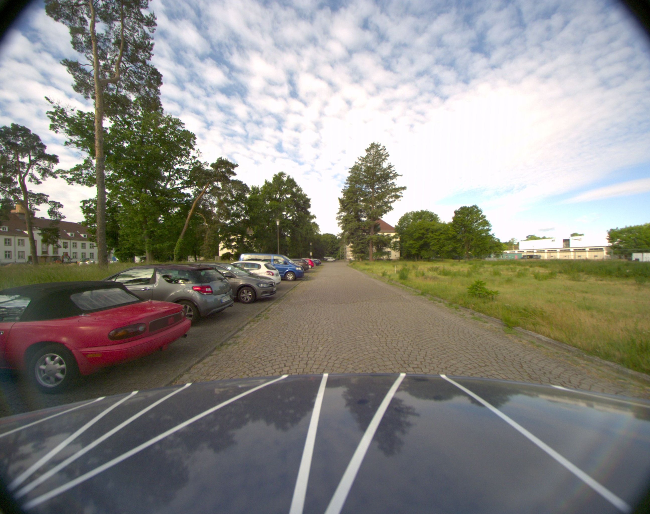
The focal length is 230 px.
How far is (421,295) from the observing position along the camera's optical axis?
33.2 ft

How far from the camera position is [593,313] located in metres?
6.44

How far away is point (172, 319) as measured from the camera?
3714 millimetres

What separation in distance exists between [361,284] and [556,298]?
28.5 ft

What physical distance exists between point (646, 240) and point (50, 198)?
160 m

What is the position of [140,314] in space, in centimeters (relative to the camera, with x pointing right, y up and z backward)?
(-304, -89, -373)

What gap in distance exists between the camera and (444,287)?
11.2m

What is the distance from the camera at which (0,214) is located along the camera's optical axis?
3287cm

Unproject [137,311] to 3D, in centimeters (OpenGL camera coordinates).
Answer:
(-319, -87, -386)

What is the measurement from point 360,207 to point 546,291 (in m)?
46.6

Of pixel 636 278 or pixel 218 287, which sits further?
pixel 636 278

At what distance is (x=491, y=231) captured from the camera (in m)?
44.8

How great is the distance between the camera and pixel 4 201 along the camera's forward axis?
32705 millimetres

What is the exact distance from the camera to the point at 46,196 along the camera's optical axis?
35894 millimetres

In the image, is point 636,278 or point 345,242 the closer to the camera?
point 636,278

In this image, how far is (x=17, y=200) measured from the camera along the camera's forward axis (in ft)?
112

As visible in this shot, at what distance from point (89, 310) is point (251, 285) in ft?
15.8

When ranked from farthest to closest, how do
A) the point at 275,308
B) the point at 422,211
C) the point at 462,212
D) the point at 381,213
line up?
1. the point at 422,211
2. the point at 381,213
3. the point at 462,212
4. the point at 275,308

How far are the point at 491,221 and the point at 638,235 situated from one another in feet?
282

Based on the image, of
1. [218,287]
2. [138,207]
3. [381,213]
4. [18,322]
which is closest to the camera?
[18,322]

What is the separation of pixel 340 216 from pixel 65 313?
61059 millimetres

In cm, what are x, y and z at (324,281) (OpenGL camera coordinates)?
(-11, -156, -1619)

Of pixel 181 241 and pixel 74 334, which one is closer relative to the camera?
pixel 74 334
